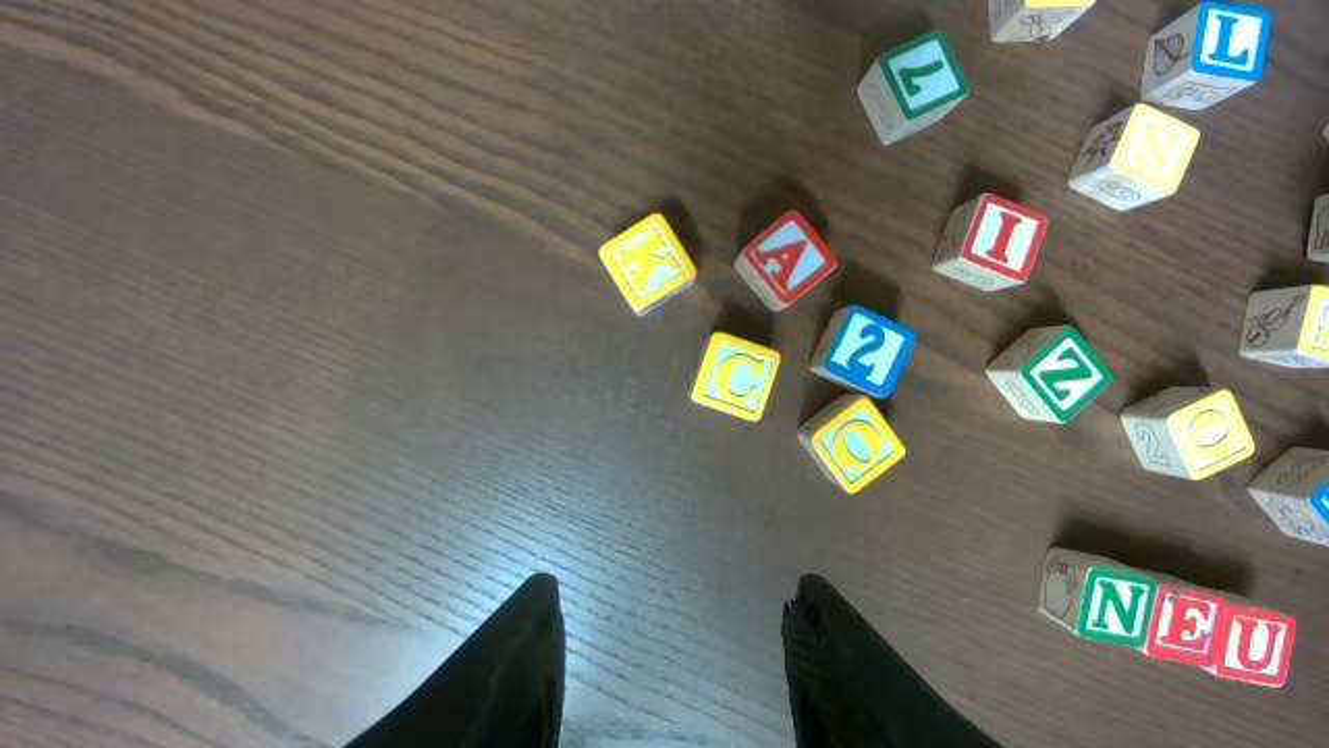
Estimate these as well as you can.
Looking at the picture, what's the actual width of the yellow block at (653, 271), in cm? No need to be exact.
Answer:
Roughly 3 centimeters.
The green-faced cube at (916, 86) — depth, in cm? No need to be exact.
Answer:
Roughly 27 centimeters.
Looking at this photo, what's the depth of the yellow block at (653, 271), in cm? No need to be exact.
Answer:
Roughly 27 centimeters.
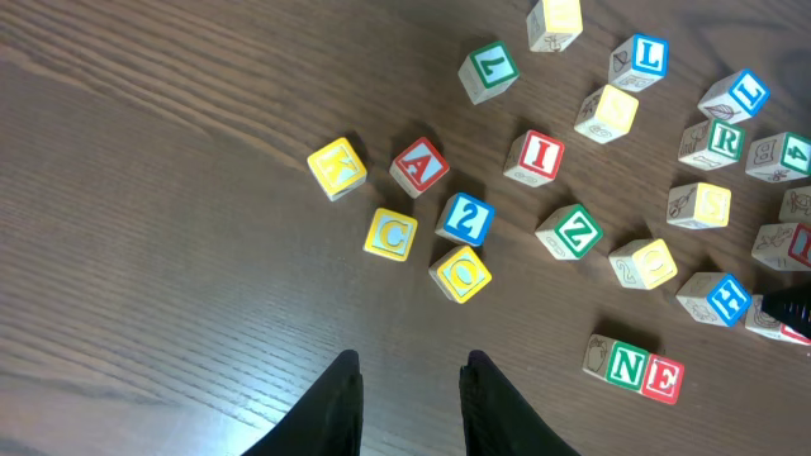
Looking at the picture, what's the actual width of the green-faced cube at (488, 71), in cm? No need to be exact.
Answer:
Roughly 4 centimeters.
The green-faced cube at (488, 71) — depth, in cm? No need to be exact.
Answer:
Roughly 30 centimeters.
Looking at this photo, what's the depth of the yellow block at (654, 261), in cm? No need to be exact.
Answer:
Roughly 31 centimeters.
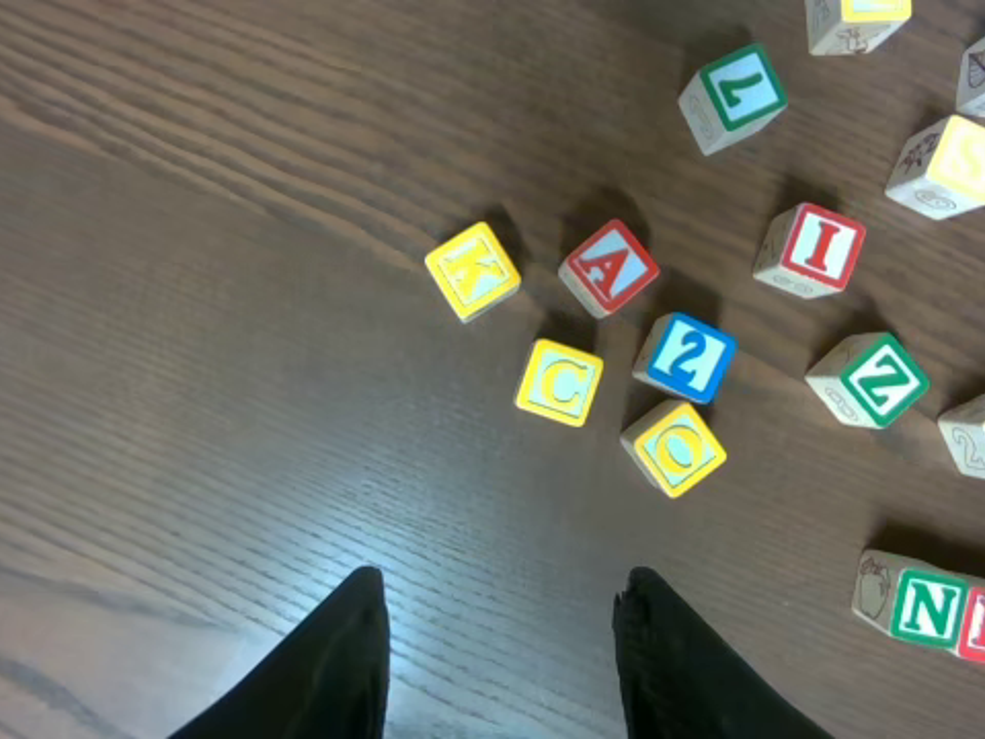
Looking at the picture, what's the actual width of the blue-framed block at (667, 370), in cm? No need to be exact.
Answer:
Roughly 3 centimeters.
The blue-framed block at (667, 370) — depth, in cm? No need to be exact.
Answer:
Roughly 27 centimeters.
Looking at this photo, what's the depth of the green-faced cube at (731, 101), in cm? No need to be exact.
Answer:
Roughly 28 centimeters.
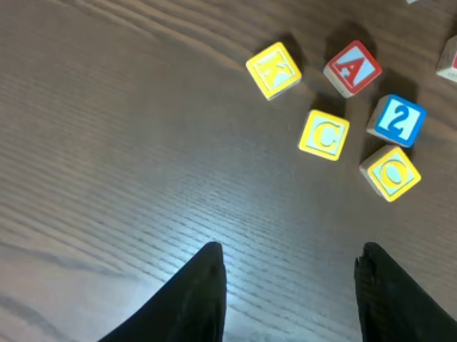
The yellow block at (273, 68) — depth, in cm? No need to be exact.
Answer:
Roughly 27 centimeters.
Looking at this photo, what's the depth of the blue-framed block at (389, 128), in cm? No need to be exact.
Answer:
Roughly 28 centimeters.
